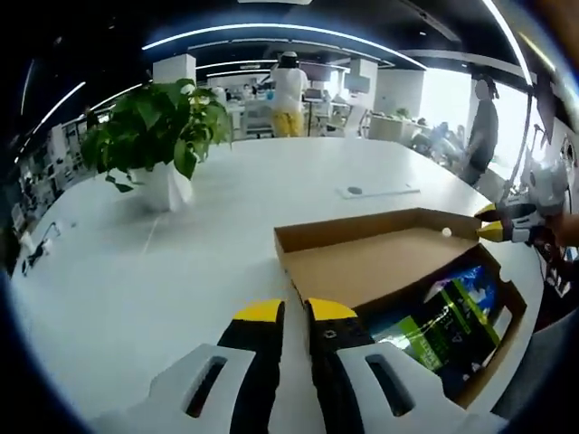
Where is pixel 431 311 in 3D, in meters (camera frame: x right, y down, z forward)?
(0.148, 0.105, 0.150)

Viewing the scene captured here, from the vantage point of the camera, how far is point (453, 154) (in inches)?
102.28

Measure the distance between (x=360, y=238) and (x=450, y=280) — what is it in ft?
0.55

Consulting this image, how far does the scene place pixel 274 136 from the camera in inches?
111.74

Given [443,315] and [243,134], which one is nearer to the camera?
[443,315]

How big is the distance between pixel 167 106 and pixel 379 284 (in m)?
0.40

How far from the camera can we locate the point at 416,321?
15.0cm

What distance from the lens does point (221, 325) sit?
7.74 inches

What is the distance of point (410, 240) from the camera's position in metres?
0.27

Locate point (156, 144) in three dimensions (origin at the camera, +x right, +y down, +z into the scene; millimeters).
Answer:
(-258, -132, 265)

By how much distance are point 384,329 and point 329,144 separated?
843 mm

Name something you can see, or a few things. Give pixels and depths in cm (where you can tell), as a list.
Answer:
- green-and-black soft pack [441, 327]: 13.2 cm
- potted plant [156, 136]: 25.2 cm
- flat white power strip [378, 193]: 48.3 cm
- brown cardboard shoe box [505, 333]
- blue soft pack [476, 284]

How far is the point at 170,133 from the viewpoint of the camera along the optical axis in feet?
0.91

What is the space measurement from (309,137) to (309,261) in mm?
846

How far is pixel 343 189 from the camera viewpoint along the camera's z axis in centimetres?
49.0

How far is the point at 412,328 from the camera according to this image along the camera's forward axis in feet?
0.48

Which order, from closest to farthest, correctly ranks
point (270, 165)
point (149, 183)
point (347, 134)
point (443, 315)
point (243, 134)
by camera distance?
point (443, 315)
point (149, 183)
point (270, 165)
point (347, 134)
point (243, 134)

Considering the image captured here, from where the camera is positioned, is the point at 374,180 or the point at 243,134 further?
the point at 243,134
